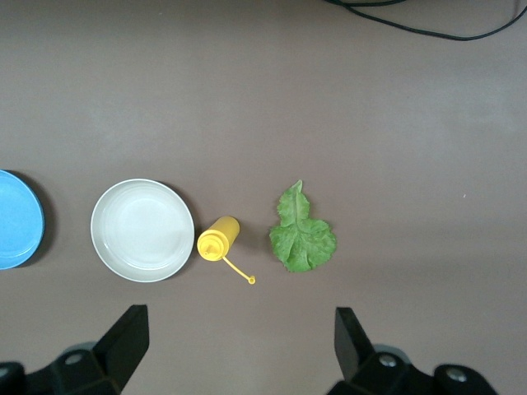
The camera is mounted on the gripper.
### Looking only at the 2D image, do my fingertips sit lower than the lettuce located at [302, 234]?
yes

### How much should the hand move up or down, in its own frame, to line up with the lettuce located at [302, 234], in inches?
down: 2.2 inches

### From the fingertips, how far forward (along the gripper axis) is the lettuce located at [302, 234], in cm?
41.9 centimeters

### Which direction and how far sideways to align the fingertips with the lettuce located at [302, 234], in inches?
right: 3.3 inches

